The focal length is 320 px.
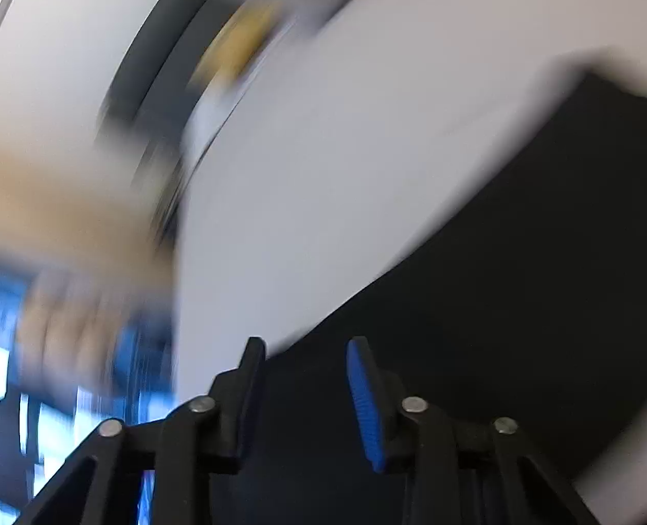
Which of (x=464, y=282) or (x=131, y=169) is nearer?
(x=464, y=282)

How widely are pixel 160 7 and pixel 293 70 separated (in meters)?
1.299

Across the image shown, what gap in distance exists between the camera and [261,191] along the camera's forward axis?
1.757ft

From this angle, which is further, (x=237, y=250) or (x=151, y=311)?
(x=151, y=311)

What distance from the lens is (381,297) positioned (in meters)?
0.248

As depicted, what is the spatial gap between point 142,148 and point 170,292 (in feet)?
3.048

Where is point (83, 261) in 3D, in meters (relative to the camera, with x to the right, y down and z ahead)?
(-1.422, -0.007, 1.476)

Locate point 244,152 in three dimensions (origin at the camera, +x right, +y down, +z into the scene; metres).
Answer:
(-0.194, -0.273, 0.729)

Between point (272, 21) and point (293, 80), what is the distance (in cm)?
69.2

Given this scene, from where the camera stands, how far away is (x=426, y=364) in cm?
19.5

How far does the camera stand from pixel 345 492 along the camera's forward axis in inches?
7.53

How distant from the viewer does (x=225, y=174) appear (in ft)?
2.588

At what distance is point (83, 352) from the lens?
0.962 metres

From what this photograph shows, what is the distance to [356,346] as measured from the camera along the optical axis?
11.8 centimetres

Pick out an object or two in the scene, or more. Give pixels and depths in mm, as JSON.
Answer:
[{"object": "smeared yellow cushion", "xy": [241, 41], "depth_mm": 1036}, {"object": "dark pants", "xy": [560, 267], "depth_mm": 145}, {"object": "sheet", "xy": [355, 164], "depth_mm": 347}]

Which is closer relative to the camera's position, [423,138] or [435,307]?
[435,307]

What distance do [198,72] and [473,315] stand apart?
1.503m

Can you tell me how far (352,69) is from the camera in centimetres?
45.1
